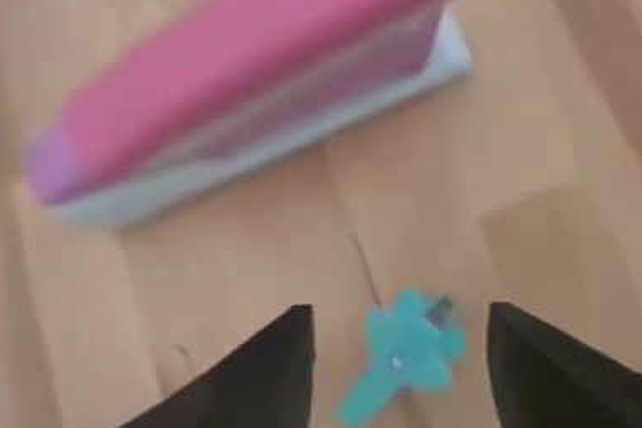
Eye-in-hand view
Q1. Along the approach vector, what's the offset from the TCP to the small teal stapler remover at <399, 358>, in cm?
A1. 8 cm

Q2. Moving forward 16 cm along where it's aimed, does the hand stay short of the pink stapler at <254, 66>? Yes or no?
A2. no

Q3. Could you work out how far sideways the hand must move to line up with the pink stapler at <254, 66>, in cm?
A3. left 4 cm

